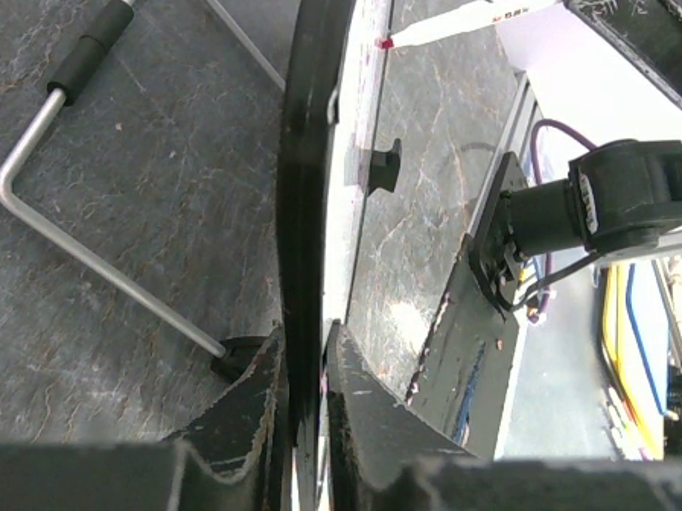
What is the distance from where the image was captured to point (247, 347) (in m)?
0.25

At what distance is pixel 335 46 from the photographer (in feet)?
0.23

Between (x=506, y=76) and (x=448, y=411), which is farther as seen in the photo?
(x=506, y=76)

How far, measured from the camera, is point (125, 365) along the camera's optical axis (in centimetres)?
20.5

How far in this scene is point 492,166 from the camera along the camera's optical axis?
59.5 centimetres

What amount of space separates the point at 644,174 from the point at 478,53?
242 millimetres

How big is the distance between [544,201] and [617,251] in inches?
2.88

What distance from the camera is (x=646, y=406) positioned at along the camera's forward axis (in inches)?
34.61

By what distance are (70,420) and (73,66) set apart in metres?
0.12

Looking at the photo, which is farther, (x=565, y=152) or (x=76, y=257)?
(x=565, y=152)

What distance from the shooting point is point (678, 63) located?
0.26m

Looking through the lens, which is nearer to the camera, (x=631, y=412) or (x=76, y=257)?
(x=76, y=257)

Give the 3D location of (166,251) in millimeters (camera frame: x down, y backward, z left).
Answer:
(-1, -230, 68)

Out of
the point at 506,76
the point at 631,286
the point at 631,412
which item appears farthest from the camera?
the point at 631,286

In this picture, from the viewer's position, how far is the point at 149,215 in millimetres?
227

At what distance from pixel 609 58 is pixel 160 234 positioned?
0.69 metres

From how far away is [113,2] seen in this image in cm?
22.9

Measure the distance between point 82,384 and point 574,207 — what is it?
1.415ft

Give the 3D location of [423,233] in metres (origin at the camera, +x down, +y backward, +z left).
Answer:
(-0.016, -0.429, -0.059)

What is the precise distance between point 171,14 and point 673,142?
0.40 meters

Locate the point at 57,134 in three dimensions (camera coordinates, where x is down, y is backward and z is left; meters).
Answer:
(-0.042, -0.201, 0.097)

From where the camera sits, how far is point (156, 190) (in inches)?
9.13

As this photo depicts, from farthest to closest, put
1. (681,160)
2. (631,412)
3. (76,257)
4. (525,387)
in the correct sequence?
(631,412), (525,387), (681,160), (76,257)
